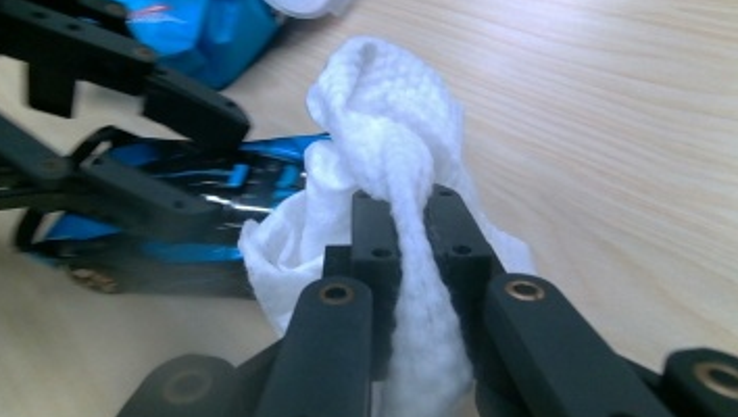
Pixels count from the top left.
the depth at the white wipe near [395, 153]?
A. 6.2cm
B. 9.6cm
B.
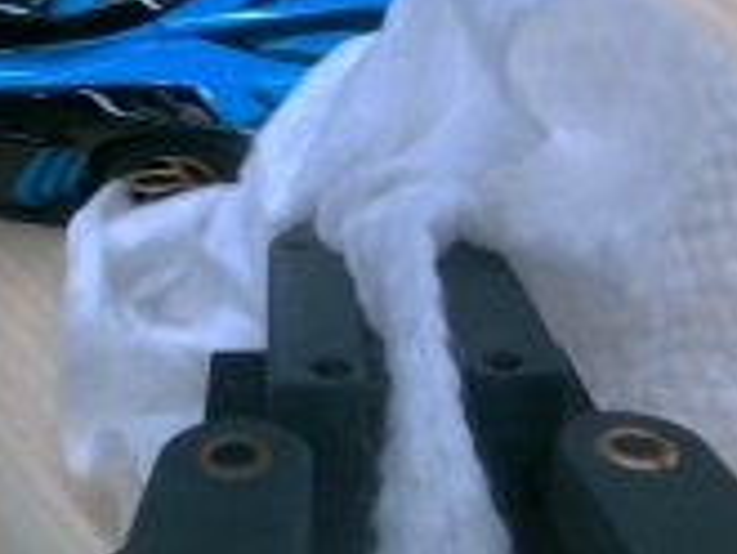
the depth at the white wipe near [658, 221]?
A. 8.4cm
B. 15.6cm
A.
